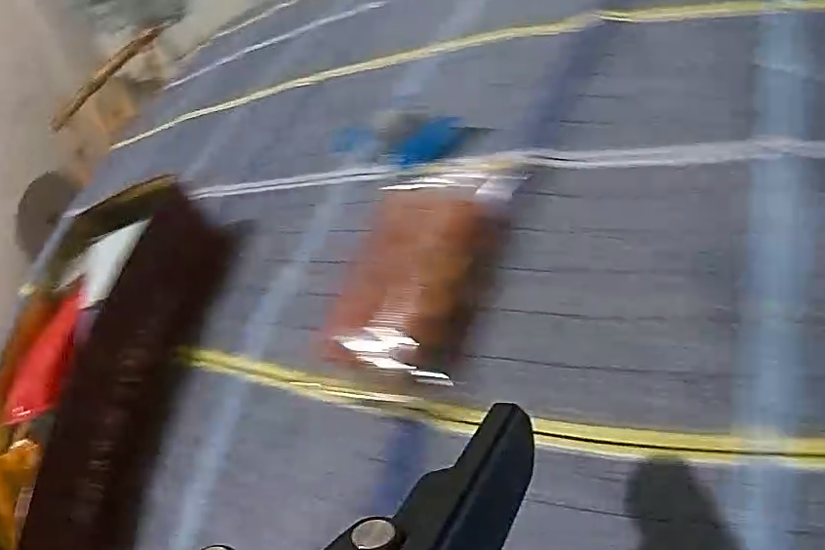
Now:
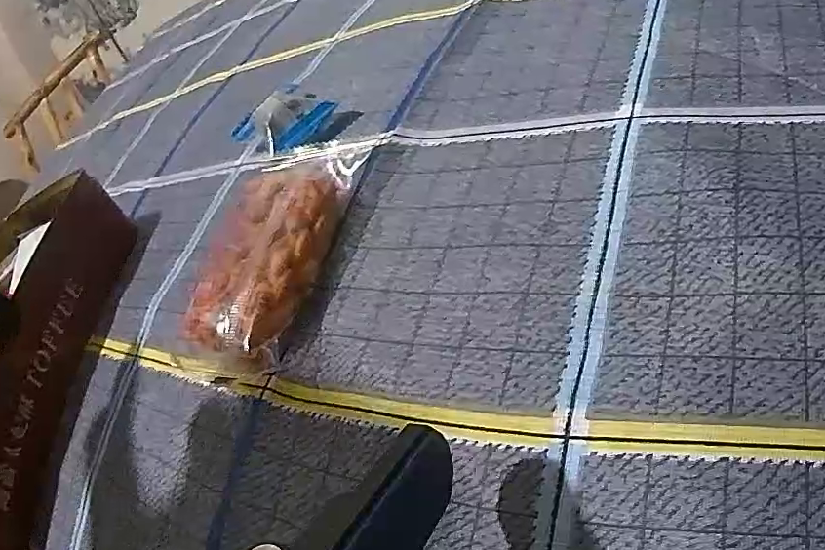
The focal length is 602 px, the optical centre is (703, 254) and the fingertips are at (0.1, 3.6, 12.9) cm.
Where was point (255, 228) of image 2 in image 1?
[401, 248]
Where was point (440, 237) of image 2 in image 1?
[597, 261]
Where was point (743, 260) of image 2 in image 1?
out of view
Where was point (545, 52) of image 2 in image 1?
[675, 77]
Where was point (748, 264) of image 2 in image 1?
out of view
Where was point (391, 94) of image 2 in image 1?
[518, 112]
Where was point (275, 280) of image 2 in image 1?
[432, 302]
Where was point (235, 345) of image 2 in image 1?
[390, 367]
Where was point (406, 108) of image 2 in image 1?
[540, 128]
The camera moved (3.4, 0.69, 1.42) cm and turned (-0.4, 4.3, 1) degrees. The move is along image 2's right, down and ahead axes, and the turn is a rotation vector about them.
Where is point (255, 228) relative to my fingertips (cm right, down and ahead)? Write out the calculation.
In image 1: (401, 248)
Lens distortion: too large to triangulate
Depth by eye ≈ 16.1 cm
Right of the camera ≈ -15.1 cm
Down from the camera ≈ -0.9 cm
From the fingertips = (right, down, depth) - fingertips = (-15.1, -0.9, 16.1) - (0.1, 3.6, 12.9) = (-15.2, -4.5, 3.2) cm
Between the fingers? no
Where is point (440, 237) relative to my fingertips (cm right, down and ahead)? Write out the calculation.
In image 1: (597, 261)
Lens distortion: too large to triangulate
Depth by eye ≈ 17.4 cm
Right of the camera ≈ -8.2 cm
Down from the camera ≈ -0.5 cm
From the fingertips = (right, down, depth) - fingertips = (-8.2, -0.5, 17.4) - (0.1, 3.6, 12.9) = (-8.3, -4.1, 4.5) cm
Between the fingers? no
